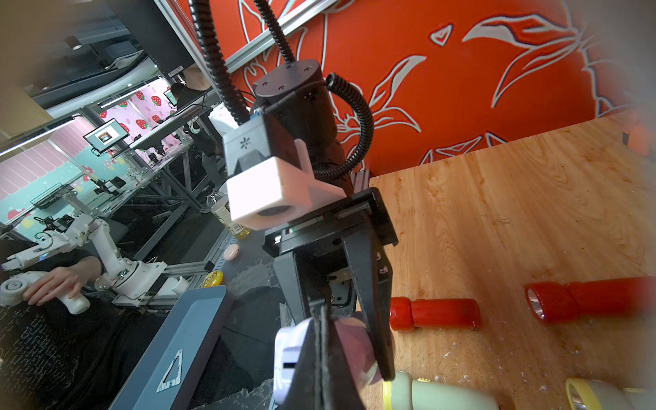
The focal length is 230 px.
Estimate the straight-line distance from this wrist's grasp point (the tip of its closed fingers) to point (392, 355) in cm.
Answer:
6.6

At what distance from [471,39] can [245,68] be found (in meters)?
0.541

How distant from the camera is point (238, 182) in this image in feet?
0.343

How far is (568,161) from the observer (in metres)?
0.435

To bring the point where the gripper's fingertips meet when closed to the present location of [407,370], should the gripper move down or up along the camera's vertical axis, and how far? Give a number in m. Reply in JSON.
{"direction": "down", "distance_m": 0.176}

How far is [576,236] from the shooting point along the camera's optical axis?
0.345 metres

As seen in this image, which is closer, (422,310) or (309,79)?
(309,79)

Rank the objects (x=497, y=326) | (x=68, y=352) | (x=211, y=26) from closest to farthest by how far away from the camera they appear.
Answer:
(x=211, y=26)
(x=497, y=326)
(x=68, y=352)

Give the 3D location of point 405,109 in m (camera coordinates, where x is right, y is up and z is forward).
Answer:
(0.221, 0.220, 0.601)

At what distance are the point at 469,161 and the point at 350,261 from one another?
543 millimetres

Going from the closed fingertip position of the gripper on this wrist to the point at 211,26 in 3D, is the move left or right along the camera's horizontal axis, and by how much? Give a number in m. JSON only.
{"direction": "left", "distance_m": 0.055}

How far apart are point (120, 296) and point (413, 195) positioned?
1007mm

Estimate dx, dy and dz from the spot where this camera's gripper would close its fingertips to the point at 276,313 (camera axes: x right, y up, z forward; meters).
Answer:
(-0.098, -0.182, 0.409)

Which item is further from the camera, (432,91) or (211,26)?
(432,91)

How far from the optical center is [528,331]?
0.298m

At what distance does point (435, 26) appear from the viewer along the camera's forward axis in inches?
19.11

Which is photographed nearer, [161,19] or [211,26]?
[211,26]

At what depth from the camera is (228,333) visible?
0.528 metres

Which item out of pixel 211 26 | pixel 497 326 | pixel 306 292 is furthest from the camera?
pixel 497 326

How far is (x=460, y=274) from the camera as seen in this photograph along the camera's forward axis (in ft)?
1.258

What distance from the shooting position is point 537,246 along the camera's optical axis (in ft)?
1.183

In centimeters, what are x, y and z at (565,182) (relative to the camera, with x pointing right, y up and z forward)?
(43.8, 2.8, 41.0)

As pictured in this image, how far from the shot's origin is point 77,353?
0.647 meters

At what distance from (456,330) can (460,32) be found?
1.756 ft

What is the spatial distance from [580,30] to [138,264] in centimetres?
132.1

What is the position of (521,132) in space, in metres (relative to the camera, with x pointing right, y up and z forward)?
(0.499, 0.156, 0.569)

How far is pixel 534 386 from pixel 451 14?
1.935 feet
